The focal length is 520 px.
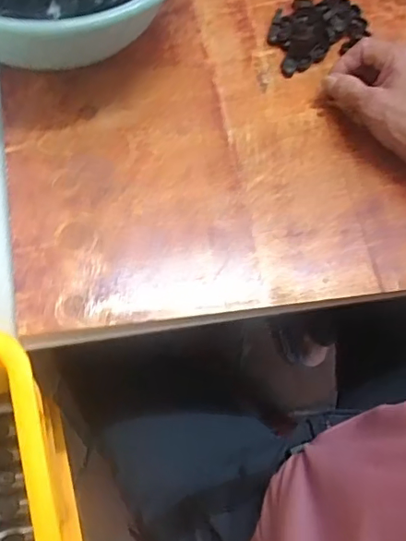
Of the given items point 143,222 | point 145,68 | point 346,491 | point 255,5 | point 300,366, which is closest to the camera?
point 346,491

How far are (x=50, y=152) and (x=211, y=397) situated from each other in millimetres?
750

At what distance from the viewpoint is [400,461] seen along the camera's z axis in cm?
34.6

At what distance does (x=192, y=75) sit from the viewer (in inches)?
22.08

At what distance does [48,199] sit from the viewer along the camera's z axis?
47.0cm

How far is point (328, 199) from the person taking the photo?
1.734ft

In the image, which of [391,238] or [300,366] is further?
[300,366]

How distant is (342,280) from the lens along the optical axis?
49.3 cm

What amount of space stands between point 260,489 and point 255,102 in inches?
15.25

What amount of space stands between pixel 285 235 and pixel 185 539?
317 mm

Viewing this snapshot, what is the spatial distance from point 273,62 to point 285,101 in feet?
0.152

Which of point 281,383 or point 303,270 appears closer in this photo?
point 303,270

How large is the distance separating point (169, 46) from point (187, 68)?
0.035 m

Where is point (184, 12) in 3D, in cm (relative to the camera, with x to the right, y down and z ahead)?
(-2.5, -28.2, 59.2)

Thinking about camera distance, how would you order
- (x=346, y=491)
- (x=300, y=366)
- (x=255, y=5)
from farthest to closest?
1. (x=300, y=366)
2. (x=255, y=5)
3. (x=346, y=491)

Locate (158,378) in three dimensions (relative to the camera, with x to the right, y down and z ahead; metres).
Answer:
(-0.098, 0.232, 1.089)

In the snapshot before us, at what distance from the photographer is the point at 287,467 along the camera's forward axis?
1.538ft

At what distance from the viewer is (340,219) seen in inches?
20.52

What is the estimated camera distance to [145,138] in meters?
0.519

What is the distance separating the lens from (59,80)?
20.47 inches

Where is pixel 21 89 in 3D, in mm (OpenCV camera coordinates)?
(-183, -181, 510)

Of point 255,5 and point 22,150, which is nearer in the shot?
point 22,150

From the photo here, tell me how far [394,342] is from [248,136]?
13.02 inches
